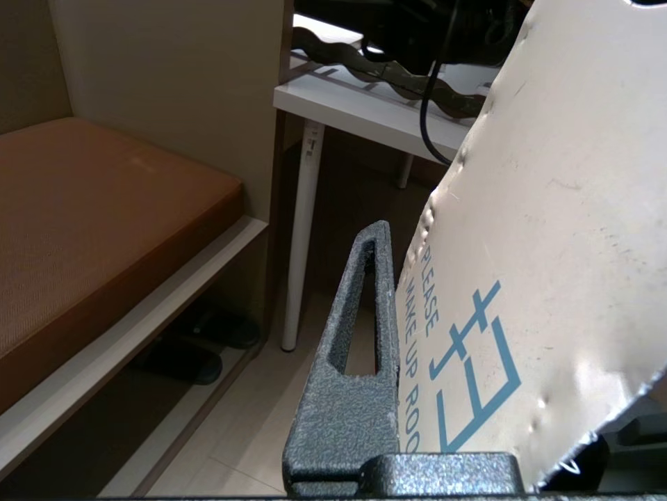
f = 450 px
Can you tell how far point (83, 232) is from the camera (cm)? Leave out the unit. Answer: 74.2
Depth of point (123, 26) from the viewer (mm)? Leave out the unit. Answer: 881
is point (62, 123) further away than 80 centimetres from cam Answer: Yes
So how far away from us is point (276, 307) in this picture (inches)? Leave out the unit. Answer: 50.1
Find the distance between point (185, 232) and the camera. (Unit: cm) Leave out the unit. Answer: 81.4
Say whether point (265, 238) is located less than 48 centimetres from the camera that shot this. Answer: No
